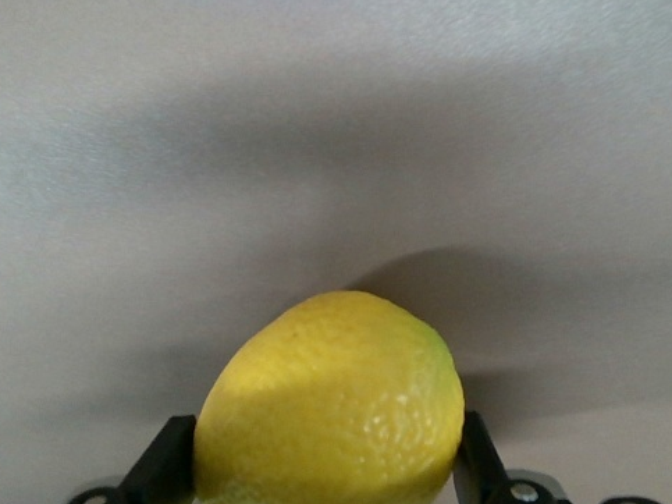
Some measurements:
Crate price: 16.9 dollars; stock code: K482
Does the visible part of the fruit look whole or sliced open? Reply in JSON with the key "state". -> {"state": "whole"}
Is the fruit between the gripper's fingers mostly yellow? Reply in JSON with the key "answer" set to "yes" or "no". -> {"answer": "yes"}
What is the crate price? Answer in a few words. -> 16.9 dollars
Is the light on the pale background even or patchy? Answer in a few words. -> Patchy, with soft shadows
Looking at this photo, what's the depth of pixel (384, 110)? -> 152 mm
